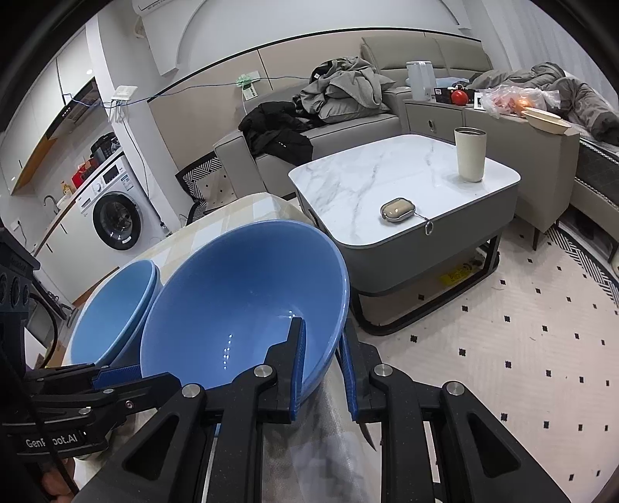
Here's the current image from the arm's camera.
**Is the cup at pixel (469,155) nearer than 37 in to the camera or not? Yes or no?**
yes

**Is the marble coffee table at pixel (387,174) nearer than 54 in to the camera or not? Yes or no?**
yes

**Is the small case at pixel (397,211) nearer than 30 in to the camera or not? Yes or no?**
yes

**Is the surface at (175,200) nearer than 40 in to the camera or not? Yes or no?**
no

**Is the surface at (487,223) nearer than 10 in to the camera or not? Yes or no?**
no

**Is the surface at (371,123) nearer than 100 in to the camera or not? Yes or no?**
yes

